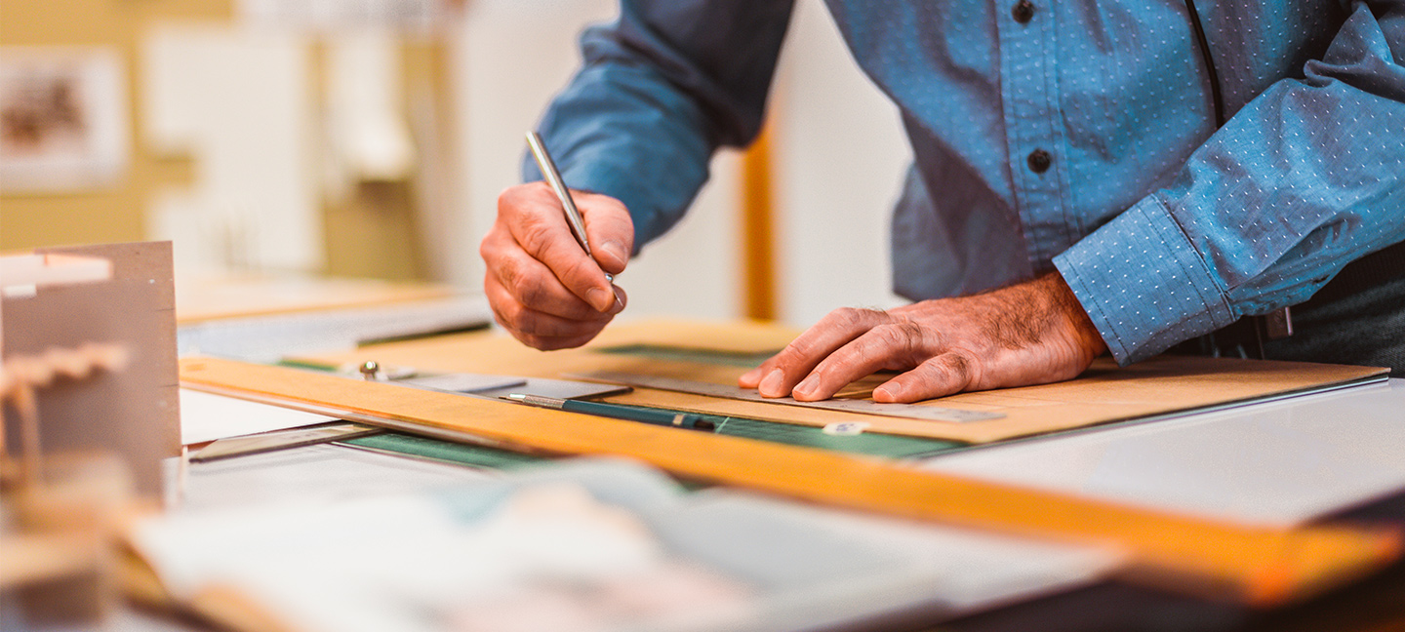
Question: Identify the one closer to the camera: the silver pen or the metal ruler near x=788, y=401. Answer in JSON.
Answer: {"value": "metal ruler"}

Question: In this picture, how far from the camera is the shirt cuff near x=1144, y=283? I need it in cm. Answer in JSON.
Answer: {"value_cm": 112.1}

Question: Of the spot at x=80, y=335 and the spot at x=1303, y=22, which one is farther from the camera? Answer in JSON.
Answer: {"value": "spot at x=1303, y=22"}

